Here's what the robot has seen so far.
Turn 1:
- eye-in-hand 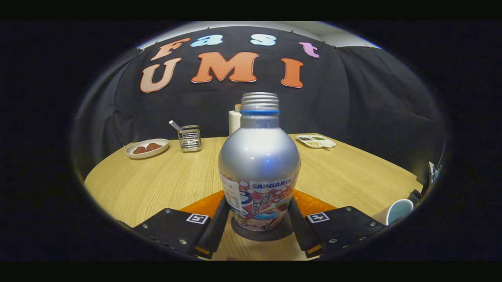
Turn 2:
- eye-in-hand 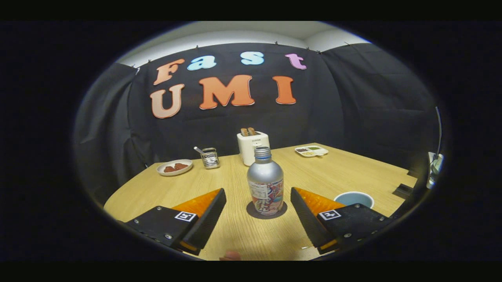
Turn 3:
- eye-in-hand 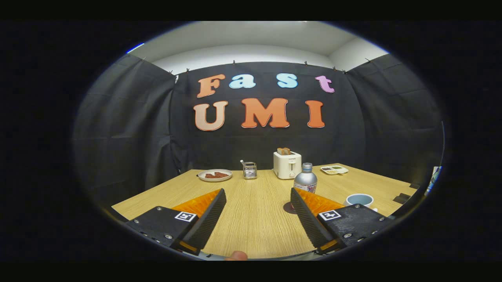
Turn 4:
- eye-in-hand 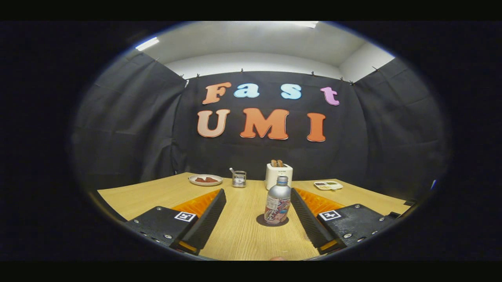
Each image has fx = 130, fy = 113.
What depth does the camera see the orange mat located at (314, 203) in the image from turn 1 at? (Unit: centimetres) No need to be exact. The depth of the orange mat located at (314, 203) in the image from turn 1 is 10 cm.
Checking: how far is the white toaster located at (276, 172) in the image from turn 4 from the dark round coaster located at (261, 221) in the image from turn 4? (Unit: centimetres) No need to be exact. The vector from the white toaster located at (276, 172) in the image from turn 4 to the dark round coaster located at (261, 221) in the image from turn 4 has a length of 32 cm.
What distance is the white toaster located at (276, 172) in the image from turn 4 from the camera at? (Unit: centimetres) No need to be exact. The distance from the camera to the white toaster located at (276, 172) in the image from turn 4 is 59 cm.
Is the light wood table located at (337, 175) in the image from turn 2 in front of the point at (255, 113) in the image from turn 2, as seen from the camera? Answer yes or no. yes
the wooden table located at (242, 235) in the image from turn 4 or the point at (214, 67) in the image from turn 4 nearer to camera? In the comparison between the wooden table located at (242, 235) in the image from turn 4 and the point at (214, 67) in the image from turn 4, the closer to the camera is the wooden table located at (242, 235) in the image from turn 4.
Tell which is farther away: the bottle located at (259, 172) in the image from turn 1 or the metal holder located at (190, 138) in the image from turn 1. Out of the bottle located at (259, 172) in the image from turn 1 and the metal holder located at (190, 138) in the image from turn 1, the one further from the camera is the metal holder.
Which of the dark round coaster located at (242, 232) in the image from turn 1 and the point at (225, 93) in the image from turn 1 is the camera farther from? Between the dark round coaster located at (242, 232) in the image from turn 1 and the point at (225, 93) in the image from turn 1, the object deeper in the scene is the point at (225, 93) in the image from turn 1.
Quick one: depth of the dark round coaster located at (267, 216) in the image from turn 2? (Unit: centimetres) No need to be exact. The dark round coaster located at (267, 216) in the image from turn 2 sits 21 cm from the camera.
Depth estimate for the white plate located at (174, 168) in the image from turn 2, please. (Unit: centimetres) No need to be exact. The estimated depth of the white plate located at (174, 168) in the image from turn 2 from the camera is 55 cm.
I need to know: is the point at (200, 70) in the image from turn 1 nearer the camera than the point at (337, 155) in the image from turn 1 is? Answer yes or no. no
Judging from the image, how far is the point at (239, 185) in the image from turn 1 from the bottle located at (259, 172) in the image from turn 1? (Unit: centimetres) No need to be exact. A straight line from the point at (239, 185) in the image from turn 1 to the bottle located at (259, 172) in the image from turn 1 would be 2 cm long.
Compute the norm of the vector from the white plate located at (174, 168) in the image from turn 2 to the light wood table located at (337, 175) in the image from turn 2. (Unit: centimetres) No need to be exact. The 3D distance between the white plate located at (174, 168) in the image from turn 2 and the light wood table located at (337, 175) in the image from turn 2 comes to 69 cm.
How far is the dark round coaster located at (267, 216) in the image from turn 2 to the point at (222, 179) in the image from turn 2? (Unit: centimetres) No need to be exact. As the crow flies, the dark round coaster located at (267, 216) in the image from turn 2 to the point at (222, 179) in the image from turn 2 is 26 cm.
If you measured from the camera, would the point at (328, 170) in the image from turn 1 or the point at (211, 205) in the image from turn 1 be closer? Checking the point at (328, 170) in the image from turn 1 against the point at (211, 205) in the image from turn 1, the one with less depth is the point at (211, 205) in the image from turn 1.
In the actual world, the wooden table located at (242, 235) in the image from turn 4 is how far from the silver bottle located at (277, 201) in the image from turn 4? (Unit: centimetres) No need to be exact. In the real scene, the wooden table located at (242, 235) in the image from turn 4 and the silver bottle located at (277, 201) in the image from turn 4 are separated by 12 cm, point to point.
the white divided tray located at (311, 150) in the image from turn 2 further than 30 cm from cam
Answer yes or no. yes
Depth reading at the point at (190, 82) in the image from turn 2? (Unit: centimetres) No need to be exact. The point at (190, 82) in the image from turn 2 is at a depth of 63 cm.
